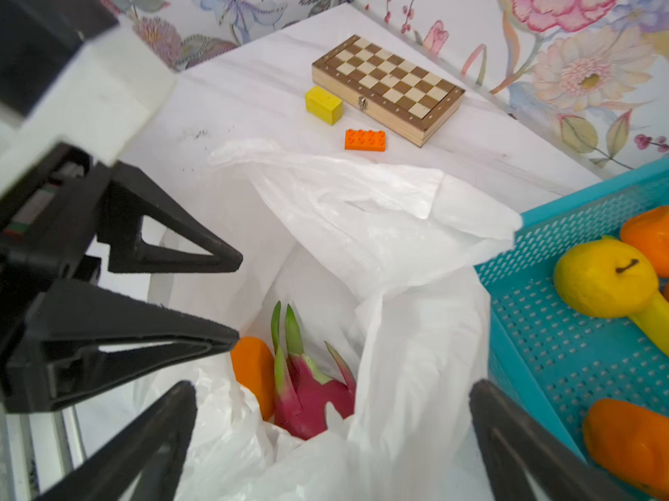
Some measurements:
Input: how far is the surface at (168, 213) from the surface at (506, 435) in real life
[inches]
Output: 6.8 in
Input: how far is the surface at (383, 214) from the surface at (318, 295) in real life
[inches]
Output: 7.3 in
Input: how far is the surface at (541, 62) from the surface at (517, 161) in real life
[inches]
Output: 6.4 in
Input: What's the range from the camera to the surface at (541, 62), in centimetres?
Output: It's about 44.3 cm away.
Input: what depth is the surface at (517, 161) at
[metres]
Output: 0.431 m or so.
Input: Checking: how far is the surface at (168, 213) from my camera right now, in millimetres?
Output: Looks like 155 mm.
